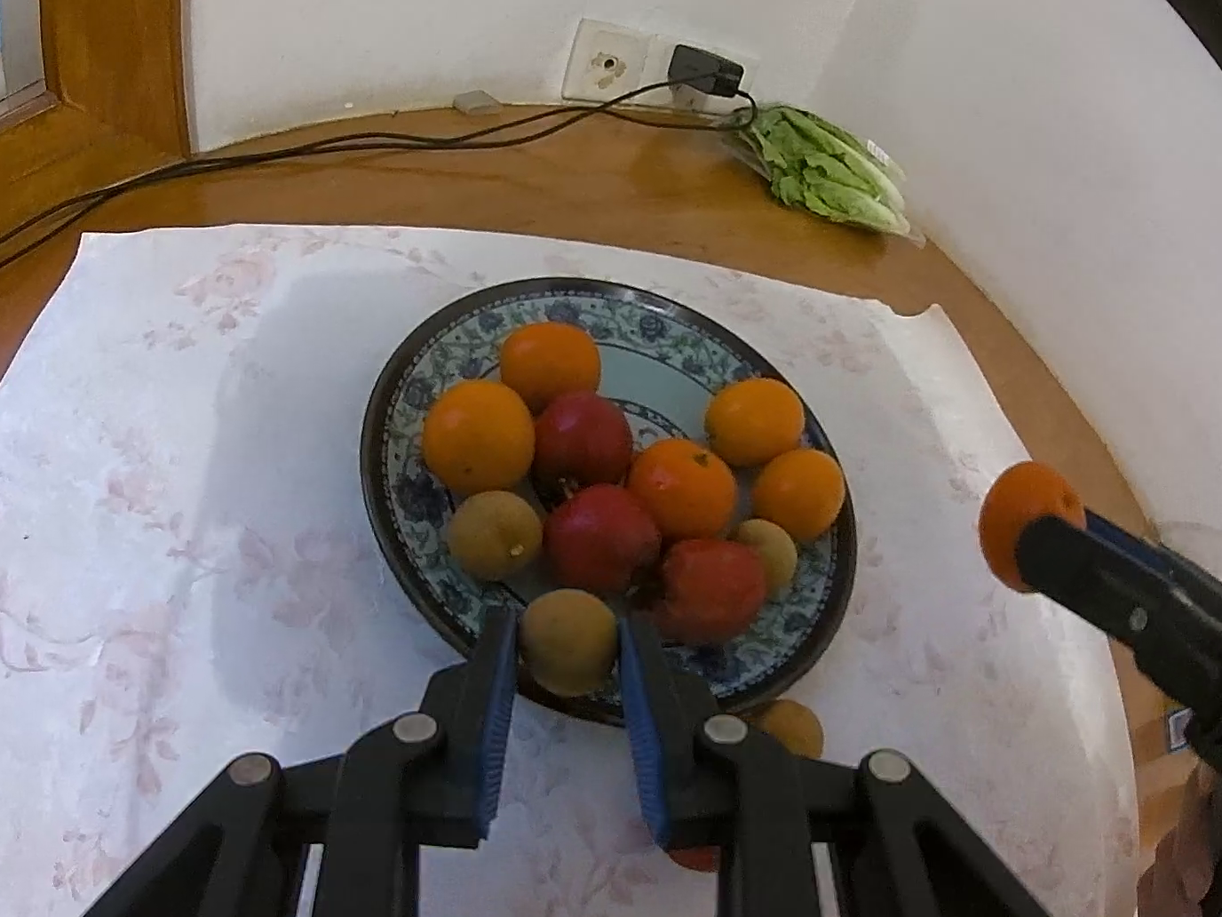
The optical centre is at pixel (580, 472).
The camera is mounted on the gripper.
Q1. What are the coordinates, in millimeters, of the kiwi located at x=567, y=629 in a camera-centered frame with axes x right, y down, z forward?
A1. (1, 31, 114)

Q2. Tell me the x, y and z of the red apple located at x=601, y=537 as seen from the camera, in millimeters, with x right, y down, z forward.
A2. (10, 14, 144)

